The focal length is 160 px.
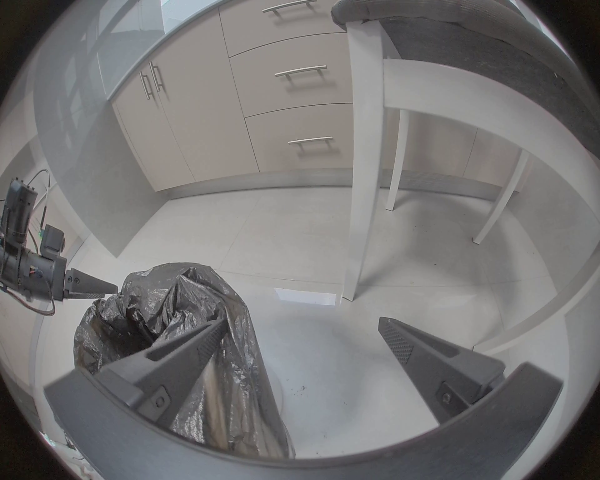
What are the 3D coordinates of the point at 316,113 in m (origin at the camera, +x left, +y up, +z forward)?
(-0.054, 0.404, 0.433)

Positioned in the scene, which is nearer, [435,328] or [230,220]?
[435,328]

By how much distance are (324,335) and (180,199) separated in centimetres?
110.5

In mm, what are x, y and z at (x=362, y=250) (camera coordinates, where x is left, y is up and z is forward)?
(-88, -14, 217)

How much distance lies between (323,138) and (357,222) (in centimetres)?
42.7

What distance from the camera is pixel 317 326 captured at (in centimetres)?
31.1

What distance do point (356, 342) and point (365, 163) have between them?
311 mm

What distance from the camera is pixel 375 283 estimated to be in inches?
13.99

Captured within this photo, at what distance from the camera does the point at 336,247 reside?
0.450 meters

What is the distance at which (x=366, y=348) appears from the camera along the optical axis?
0.864 ft

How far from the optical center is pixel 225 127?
1.650 ft

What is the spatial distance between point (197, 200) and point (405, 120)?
98.5 cm

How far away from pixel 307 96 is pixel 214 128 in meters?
0.370

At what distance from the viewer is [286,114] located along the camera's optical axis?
0.450 metres

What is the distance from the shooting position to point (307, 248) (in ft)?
1.523

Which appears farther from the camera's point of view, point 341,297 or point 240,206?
point 240,206

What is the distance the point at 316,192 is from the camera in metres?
0.663

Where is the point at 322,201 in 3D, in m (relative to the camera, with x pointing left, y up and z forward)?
(-0.087, 0.150, 0.614)

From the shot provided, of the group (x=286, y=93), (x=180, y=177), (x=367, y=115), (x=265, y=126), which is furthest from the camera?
(x=180, y=177)

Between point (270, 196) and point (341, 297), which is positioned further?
point (270, 196)

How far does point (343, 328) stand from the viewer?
0.981 ft

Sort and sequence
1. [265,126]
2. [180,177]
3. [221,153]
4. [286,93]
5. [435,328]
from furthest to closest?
1. [180,177]
2. [221,153]
3. [265,126]
4. [286,93]
5. [435,328]

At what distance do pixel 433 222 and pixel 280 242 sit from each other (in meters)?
0.526
